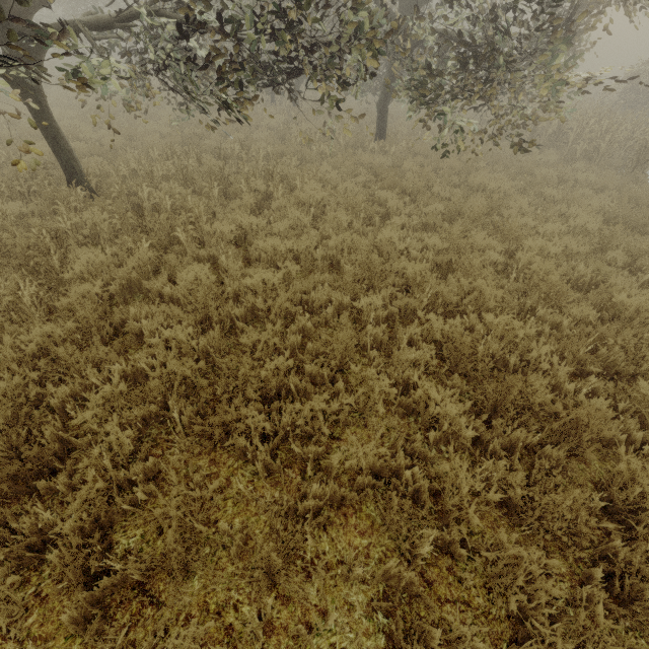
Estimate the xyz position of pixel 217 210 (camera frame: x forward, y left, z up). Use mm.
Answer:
(7297, 2406, 2565)

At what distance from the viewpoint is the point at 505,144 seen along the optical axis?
13180mm

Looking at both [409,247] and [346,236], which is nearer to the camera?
[346,236]

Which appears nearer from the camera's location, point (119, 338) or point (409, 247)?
point (119, 338)

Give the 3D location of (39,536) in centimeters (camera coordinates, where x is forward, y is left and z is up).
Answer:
(256, 225, -168)

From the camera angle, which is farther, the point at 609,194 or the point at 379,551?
the point at 609,194

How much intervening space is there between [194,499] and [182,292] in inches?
107

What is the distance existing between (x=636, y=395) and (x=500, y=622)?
2.95 metres

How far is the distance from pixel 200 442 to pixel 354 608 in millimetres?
2010

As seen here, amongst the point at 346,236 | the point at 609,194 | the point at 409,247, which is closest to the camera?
the point at 346,236

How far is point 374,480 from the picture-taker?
3004mm

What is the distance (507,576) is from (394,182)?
8.06 m

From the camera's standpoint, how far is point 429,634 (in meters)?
2.21

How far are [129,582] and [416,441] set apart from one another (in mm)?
2712

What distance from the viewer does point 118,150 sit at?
9.98m

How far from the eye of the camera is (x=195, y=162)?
902 cm

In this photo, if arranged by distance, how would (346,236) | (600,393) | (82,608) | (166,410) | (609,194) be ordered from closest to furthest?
(82,608)
(166,410)
(600,393)
(346,236)
(609,194)

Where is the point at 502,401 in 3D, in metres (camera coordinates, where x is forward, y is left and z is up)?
(3.61, -1.98, -0.85)

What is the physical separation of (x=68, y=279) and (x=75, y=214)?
7.05 ft

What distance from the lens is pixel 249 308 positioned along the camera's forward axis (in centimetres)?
478

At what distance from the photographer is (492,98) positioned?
721 centimetres

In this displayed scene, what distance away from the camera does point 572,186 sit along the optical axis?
10.5 meters

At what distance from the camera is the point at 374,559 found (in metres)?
2.71
